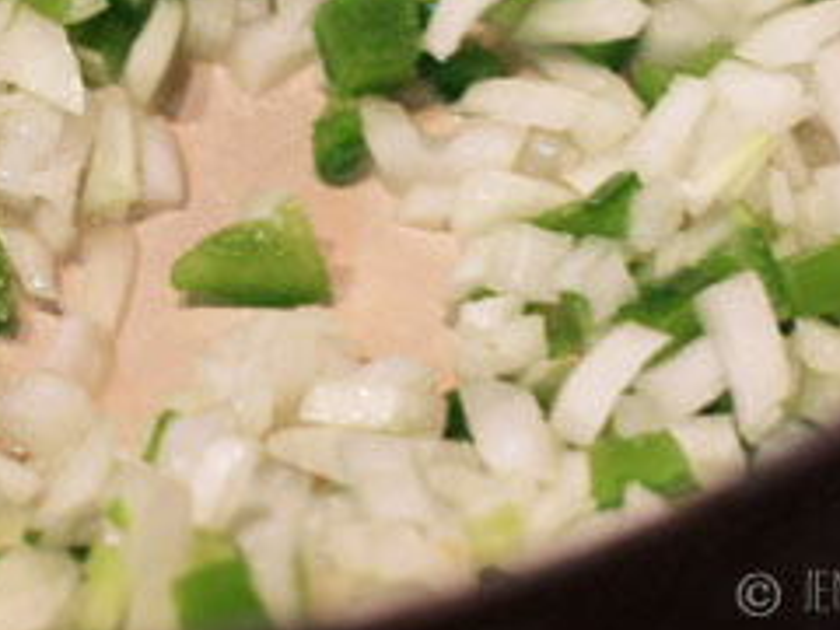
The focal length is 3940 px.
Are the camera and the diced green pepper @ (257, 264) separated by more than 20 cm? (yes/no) Yes.
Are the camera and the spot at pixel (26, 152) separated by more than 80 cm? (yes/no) No.
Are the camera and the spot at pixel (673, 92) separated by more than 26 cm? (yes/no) Yes.
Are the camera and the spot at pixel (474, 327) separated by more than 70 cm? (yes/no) No.
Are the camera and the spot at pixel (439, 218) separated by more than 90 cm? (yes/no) No.
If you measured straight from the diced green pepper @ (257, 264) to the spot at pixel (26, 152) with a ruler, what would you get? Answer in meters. ~0.026 m.
